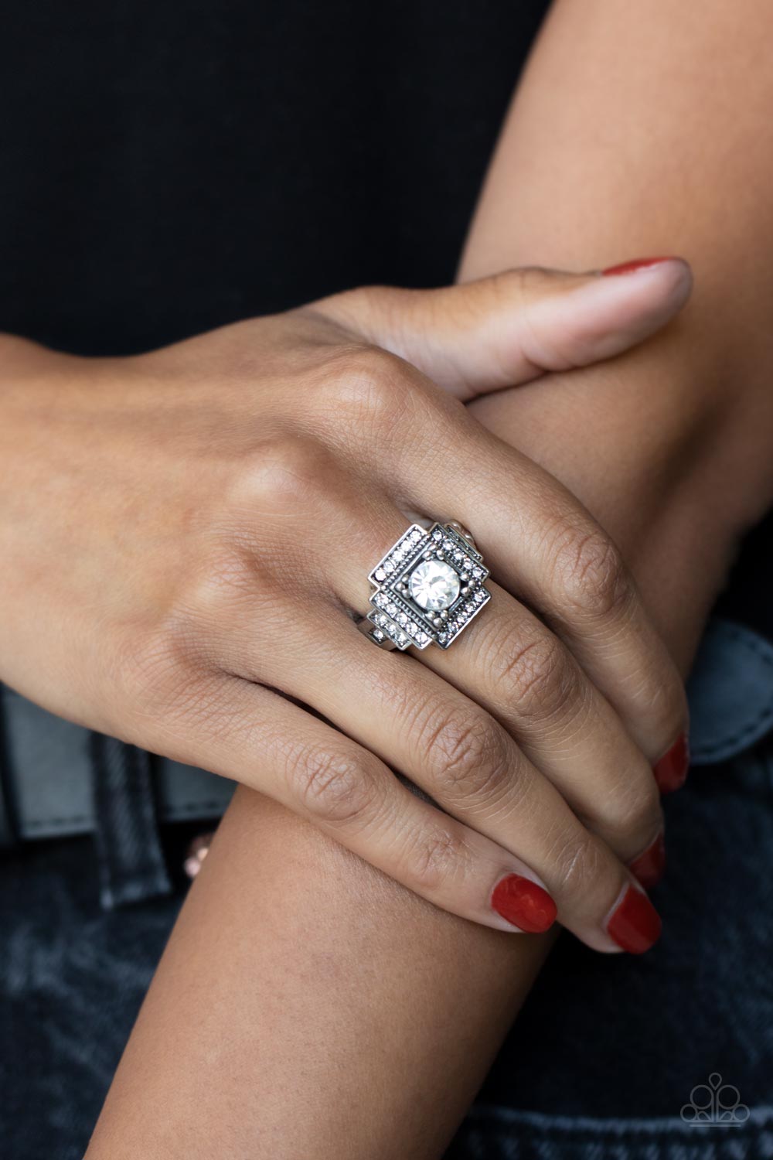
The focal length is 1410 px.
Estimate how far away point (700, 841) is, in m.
0.290
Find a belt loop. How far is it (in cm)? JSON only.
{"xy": [125, 825], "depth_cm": 28.6}
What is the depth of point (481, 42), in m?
0.335
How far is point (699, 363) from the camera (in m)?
0.267
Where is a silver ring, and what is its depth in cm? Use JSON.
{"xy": [427, 588], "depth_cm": 22.7}
